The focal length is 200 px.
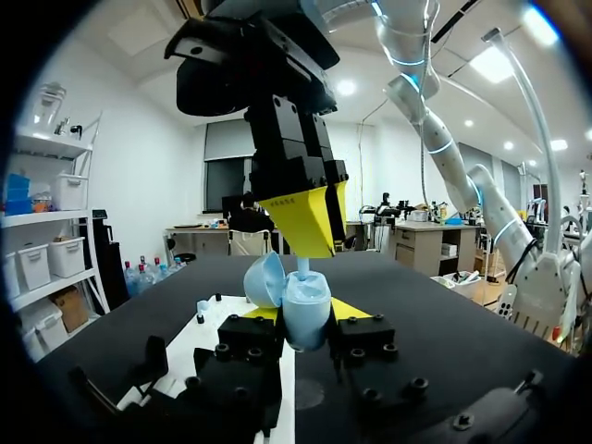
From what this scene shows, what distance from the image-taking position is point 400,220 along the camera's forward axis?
1.952 m

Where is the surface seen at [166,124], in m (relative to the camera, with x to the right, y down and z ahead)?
(-1.998, -1.459, 1.981)

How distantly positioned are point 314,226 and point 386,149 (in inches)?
124.79

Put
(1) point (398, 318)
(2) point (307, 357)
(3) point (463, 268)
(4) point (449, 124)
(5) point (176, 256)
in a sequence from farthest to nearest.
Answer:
(4) point (449, 124), (5) point (176, 256), (3) point (463, 268), (1) point (398, 318), (2) point (307, 357)

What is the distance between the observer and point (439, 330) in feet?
0.637

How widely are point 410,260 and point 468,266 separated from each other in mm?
835

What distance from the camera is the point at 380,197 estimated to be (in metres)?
2.804

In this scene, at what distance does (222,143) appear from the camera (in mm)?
2881

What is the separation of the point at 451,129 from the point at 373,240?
248.3 centimetres

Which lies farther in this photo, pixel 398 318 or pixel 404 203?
pixel 404 203

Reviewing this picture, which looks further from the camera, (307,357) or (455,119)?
(455,119)

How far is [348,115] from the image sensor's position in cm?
271.5

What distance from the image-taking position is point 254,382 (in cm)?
4.8

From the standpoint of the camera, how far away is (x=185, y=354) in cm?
15.7

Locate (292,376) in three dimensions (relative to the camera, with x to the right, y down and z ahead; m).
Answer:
(-0.012, 0.150, 0.152)

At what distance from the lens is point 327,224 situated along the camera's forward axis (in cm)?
8.7

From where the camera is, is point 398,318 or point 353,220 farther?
point 353,220

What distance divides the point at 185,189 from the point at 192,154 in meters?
0.643

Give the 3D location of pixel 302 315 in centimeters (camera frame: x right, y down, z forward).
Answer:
(-0.1, 4.4, 8.8)

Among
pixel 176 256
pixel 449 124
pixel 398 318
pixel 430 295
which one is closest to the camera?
pixel 398 318

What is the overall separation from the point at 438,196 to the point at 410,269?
3.053 metres

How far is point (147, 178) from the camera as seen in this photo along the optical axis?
177.7 cm

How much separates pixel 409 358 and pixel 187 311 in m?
0.338
